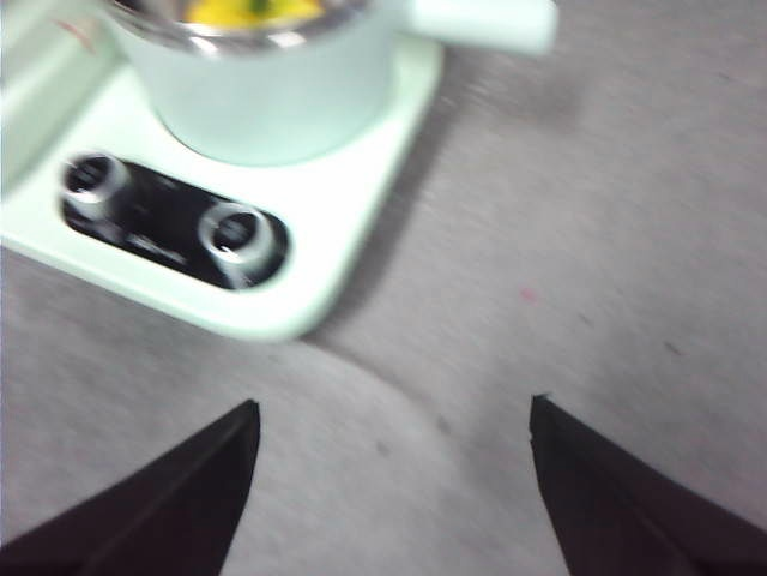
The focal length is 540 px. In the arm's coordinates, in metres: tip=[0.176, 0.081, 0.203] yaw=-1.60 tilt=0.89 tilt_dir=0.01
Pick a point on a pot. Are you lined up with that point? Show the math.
Pot: pixel (276, 95)
Spot straight below the gripper: (407, 517)
Offset right in the image ≈ -0.061 m
Offset up in the image ≈ 0.175 m
Image right, in the arm's axes = (cos(yaw), sin(yaw)) = (cos(-1.60), sin(-1.60)) = (-0.029, -1.000)
Image up, in the arm's axes = (-sin(yaw), cos(yaw)) = (1.000, -0.029)
Move = offset right × image right + offset up × image up = -0.061 × (-0.029, -1.000) + 0.175 × (1.000, -0.029) = (0.177, 0.056) m
Goal = tip + move = (0.176, 0.081) + (0.177, 0.056) = (0.353, 0.137) m
Distance to move = √(0.177² + 0.056²) = 0.186 m
Lined up (within 0.02 m)? 0.186 ≥ 0.02, so no
